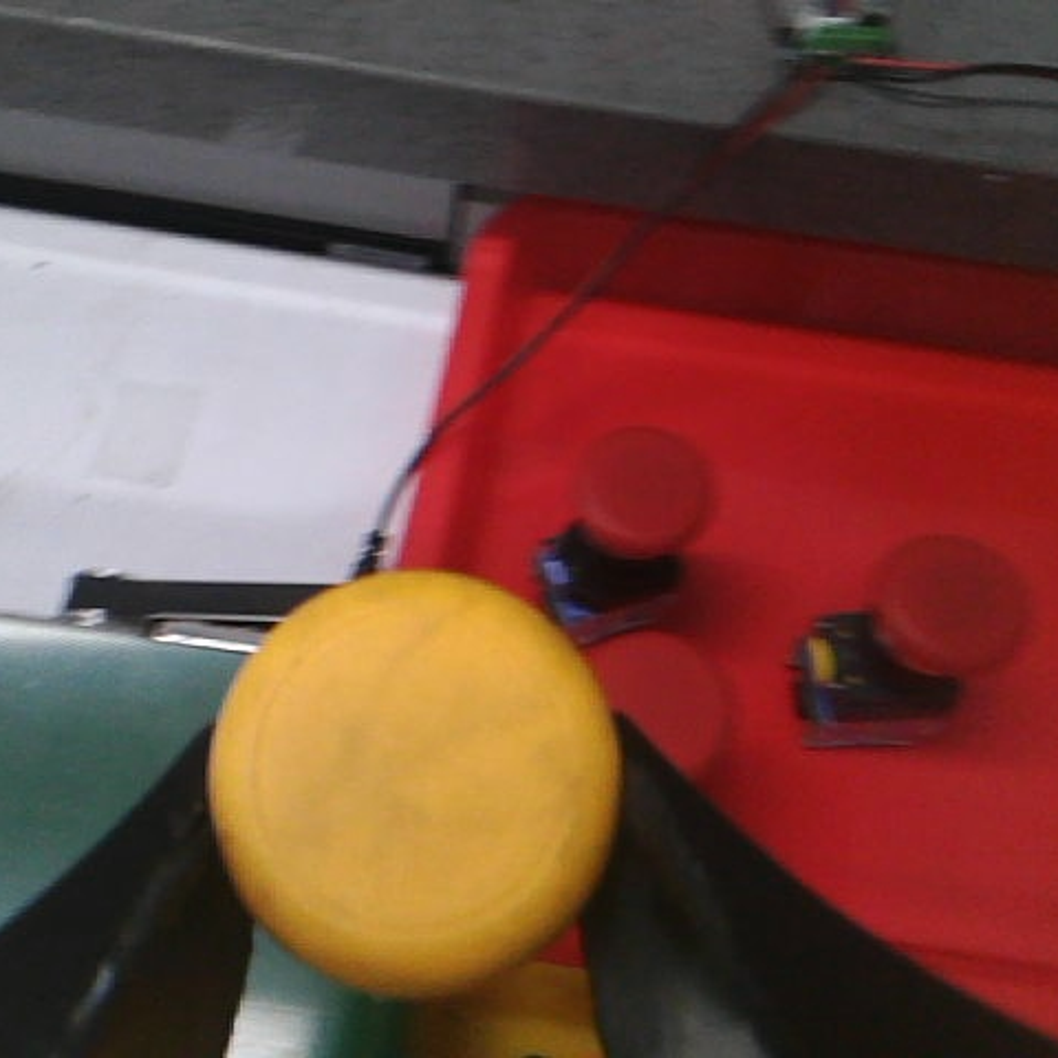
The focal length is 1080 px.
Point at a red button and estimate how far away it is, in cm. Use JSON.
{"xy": [951, 600], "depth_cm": 26.9}
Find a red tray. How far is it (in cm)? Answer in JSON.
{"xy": [851, 439], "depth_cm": 38.1}
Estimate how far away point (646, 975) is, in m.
0.087
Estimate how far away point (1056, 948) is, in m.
0.298
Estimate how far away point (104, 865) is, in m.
0.084
